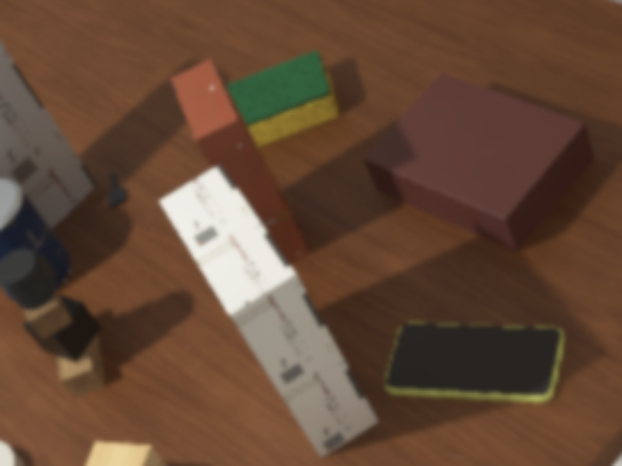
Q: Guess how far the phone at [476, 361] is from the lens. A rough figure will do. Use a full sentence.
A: The camera depth at the phone at [476, 361] is 115 centimeters.
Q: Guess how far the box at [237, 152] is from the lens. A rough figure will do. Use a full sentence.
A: The camera depth at the box at [237, 152] is 120 centimeters.
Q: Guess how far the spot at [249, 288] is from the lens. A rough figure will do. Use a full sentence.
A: The camera depth at the spot at [249, 288] is 101 centimeters.
